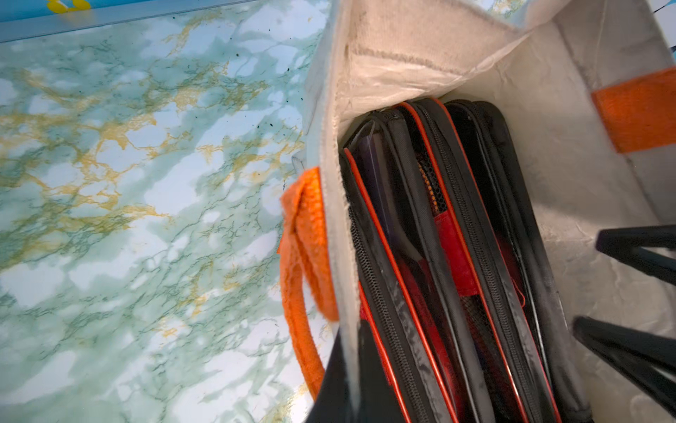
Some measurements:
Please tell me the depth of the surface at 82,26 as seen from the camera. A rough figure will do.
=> Roughly 27cm.
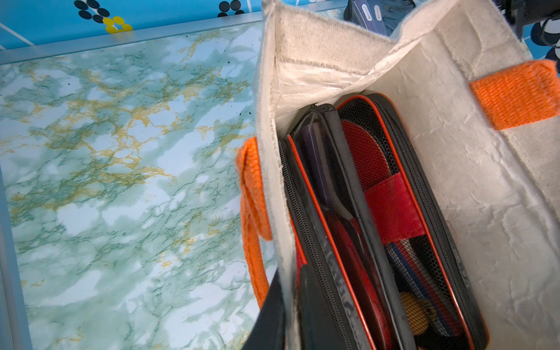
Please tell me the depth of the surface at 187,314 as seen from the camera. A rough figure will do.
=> Roughly 27cm.
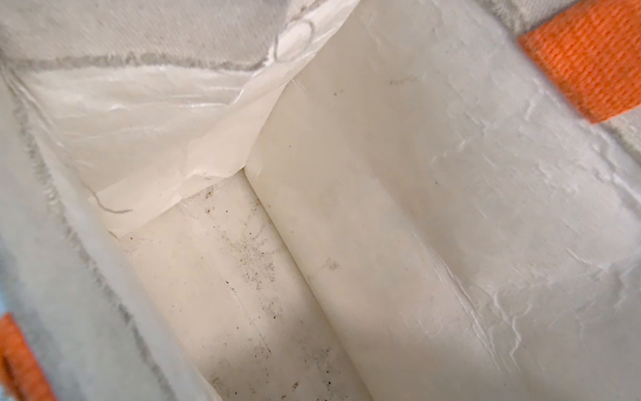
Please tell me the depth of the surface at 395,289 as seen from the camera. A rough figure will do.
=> Roughly 26cm.
